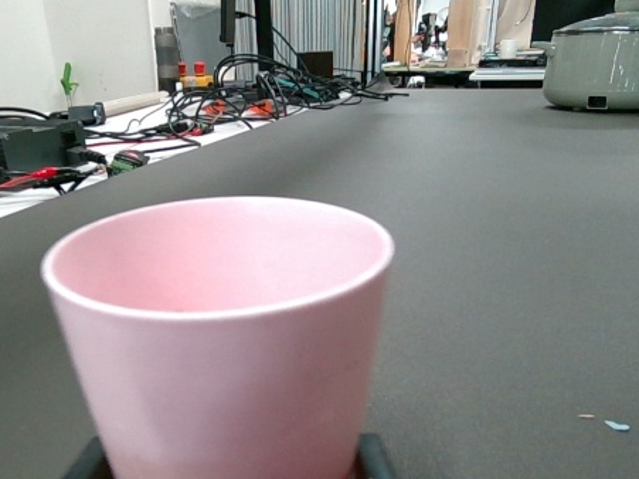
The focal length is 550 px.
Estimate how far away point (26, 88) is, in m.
2.582
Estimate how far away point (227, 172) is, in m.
0.599
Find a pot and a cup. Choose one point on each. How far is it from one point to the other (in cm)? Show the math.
Pot: pixel (629, 60), depth ≈ 92.3 cm
Cup: pixel (220, 318), depth ≈ 9.1 cm
Difference in the image plane ≈ 71.7 cm
Depth difference = 92.3 - 9.1 = 83.2 cm
Total distance = √(difference in the image plane² + depth difference²) = √(71.7² + 83.2²) = 109.8 cm
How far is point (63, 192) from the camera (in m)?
0.543
